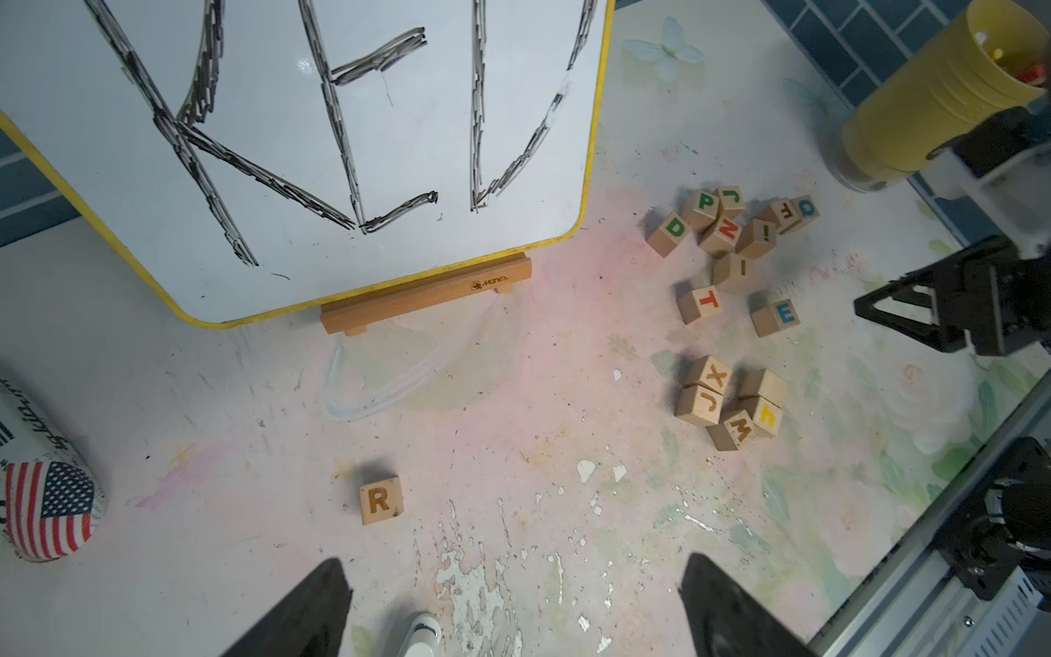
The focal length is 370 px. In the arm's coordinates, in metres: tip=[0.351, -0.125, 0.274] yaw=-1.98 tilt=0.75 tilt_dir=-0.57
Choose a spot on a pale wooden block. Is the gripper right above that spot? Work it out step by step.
Pale wooden block: at (709, 373)
Going straight down, the gripper lands at: (472, 489)
Offset right in the image ~ 0.237 m
Offset up in the image ~ 0.104 m
Image right, in the arm's axes = (cos(yaw), sin(yaw)) = (cos(-1.98), sin(-1.98)) = (-0.398, -0.917)
Image up, in the arm's axes = (-sin(yaw), cos(yaw)) = (0.917, -0.398)
Move = offset right * image right + offset up * image up = 0.237 * (-0.398, -0.917) + 0.104 * (0.917, -0.398) = (0.001, -0.259) m
Goal = tip + move = (0.351, -0.125) + (0.001, -0.259) = (0.352, -0.384) m
Distance to move = sqrt(0.001**2 + (-0.259)**2) = 0.259 m
Lined up (within 0.02 m)? 0.259 >= 0.02, so no
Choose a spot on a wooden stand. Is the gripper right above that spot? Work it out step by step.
Wooden stand: at (348, 316)
Going straight down, the gripper lands at: (472, 489)
Offset right in the image ~ -0.111 m
Offset up in the image ~ 0.135 m
Image right, in the arm's axes = (cos(yaw), sin(yaw)) = (cos(-1.98), sin(-1.98)) = (-0.398, -0.917)
Image up, in the arm's axes = (-sin(yaw), cos(yaw)) = (0.917, -0.398)
Move = offset right * image right + offset up * image up = -0.111 * (-0.398, -0.917) + 0.135 * (0.917, -0.398) = (0.168, 0.048) m
Goal = tip + move = (0.351, -0.125) + (0.168, 0.048) = (0.519, -0.077) m
Distance to move = sqrt(0.168**2 + 0.048**2) = 0.175 m
Lined up (within 0.02 m)? 0.175 >= 0.02, so no
